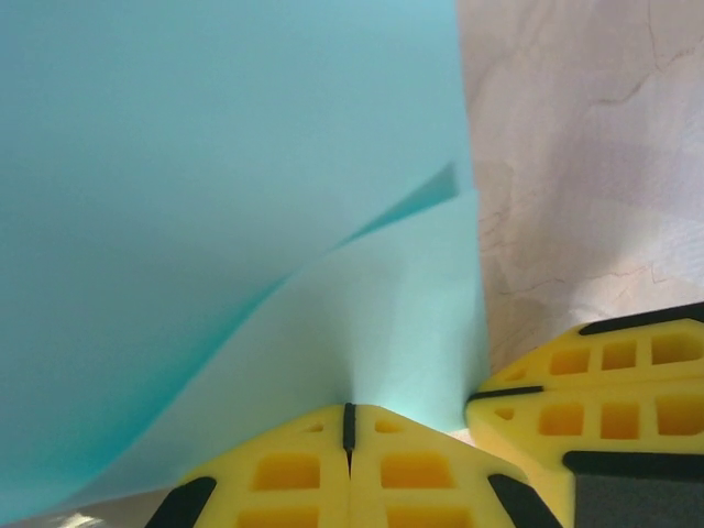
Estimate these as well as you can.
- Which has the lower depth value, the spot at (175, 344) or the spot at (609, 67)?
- the spot at (175, 344)
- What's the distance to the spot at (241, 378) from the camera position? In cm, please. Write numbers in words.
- seven centimetres
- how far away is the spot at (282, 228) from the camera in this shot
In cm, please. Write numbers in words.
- seven centimetres
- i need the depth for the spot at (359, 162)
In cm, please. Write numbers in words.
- seven centimetres
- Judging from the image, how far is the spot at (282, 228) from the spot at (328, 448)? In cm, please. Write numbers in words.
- four centimetres
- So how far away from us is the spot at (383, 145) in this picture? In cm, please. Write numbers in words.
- seven centimetres
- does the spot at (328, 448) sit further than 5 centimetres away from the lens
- yes
